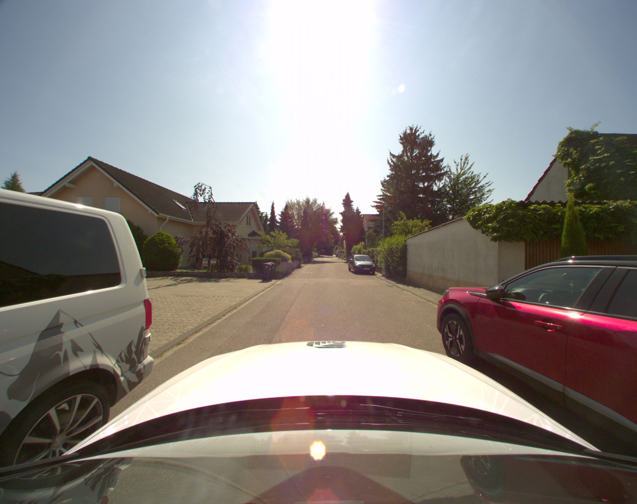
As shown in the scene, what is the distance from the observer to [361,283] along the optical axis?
11822 mm

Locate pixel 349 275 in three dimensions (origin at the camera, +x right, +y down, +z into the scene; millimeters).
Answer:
(1782, 1633, 16119)

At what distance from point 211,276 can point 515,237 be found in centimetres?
1407

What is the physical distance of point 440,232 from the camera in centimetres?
891

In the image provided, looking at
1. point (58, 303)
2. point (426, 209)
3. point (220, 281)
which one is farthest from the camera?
point (426, 209)

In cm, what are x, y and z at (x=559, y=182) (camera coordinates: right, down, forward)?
(855, -241, 863)

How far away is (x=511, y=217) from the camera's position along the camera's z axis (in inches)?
210

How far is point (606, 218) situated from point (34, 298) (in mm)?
8817

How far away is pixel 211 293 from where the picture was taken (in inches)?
349

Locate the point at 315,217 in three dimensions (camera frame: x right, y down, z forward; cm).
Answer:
(-130, -588, 4248)

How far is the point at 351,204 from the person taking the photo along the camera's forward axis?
45.7 meters

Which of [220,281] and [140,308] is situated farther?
[220,281]

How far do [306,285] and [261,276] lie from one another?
4.35m

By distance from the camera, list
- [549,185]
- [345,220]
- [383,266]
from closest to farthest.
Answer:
1. [549,185]
2. [383,266]
3. [345,220]

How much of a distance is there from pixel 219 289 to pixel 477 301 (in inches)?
368

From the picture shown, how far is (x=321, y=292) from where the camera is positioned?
901 cm

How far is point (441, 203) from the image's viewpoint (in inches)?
1251

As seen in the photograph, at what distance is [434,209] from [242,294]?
94.1ft

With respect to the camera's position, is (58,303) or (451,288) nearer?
(58,303)

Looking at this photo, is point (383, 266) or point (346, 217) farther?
point (346, 217)

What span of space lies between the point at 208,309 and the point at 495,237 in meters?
7.36

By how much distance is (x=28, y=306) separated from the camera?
1.37m

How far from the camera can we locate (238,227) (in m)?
21.9
